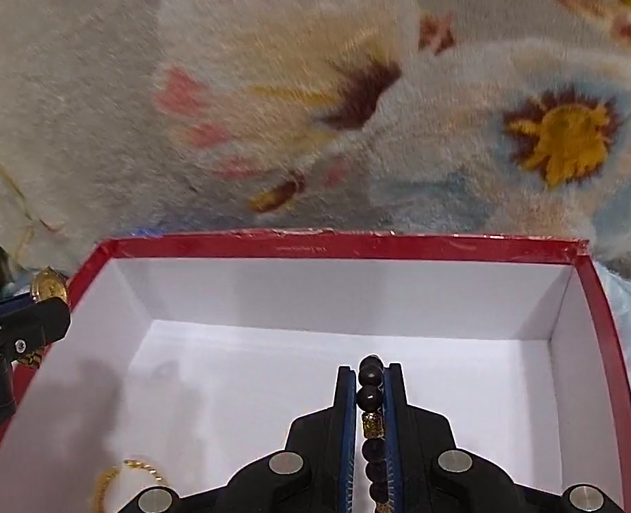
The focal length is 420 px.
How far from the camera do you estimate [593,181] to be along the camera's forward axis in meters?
0.219

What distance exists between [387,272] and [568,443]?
0.145 m

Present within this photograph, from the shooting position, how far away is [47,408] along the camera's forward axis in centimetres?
23.1

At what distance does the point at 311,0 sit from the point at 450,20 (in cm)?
7.2

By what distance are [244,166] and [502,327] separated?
20.5cm

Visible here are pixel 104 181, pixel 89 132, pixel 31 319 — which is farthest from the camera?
pixel 104 181

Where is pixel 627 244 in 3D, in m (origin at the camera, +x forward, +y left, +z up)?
(0.251, -0.229, 0.012)

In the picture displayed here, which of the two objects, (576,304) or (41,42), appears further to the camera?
(41,42)

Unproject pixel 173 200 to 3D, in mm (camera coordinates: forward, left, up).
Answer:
(340, 120, 47)

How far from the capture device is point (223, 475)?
9.23 inches

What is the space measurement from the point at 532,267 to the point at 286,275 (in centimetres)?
14.9

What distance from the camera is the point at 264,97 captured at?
244mm

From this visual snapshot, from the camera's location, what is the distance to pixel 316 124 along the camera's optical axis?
25.2 centimetres

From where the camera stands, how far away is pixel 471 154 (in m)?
0.241

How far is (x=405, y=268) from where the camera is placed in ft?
0.782

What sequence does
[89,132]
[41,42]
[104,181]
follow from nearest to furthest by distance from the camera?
[41,42] < [89,132] < [104,181]

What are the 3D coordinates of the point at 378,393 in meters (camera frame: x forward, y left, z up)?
(0.119, -0.018, -0.040)

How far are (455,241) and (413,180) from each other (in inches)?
2.64

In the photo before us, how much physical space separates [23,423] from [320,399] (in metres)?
0.201

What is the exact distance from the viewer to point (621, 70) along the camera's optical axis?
164mm

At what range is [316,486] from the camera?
74 millimetres

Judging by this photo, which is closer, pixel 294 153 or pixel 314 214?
pixel 294 153
